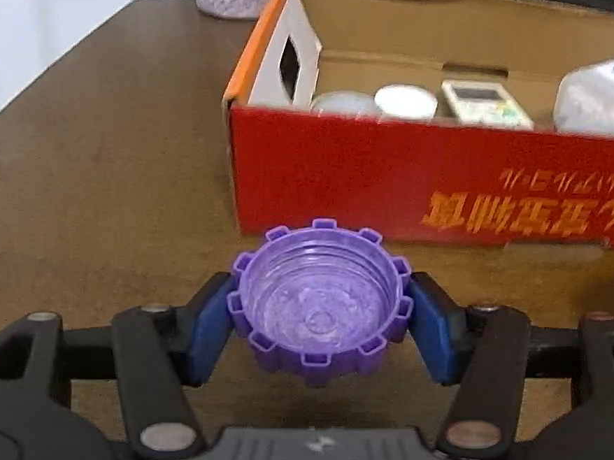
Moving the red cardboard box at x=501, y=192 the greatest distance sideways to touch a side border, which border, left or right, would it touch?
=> Left.
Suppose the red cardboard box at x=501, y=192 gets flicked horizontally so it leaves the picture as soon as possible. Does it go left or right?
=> Right.
